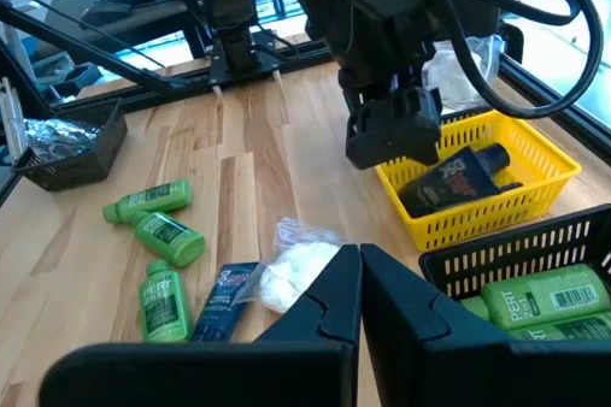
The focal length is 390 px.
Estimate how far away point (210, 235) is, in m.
0.42
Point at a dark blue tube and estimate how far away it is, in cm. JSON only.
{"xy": [218, 318], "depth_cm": 31.0}
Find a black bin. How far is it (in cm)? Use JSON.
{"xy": [593, 237], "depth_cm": 29.5}
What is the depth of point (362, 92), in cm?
26.3
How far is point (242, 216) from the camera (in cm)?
42.9
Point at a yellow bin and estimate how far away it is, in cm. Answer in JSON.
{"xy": [542, 167], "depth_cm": 35.0}
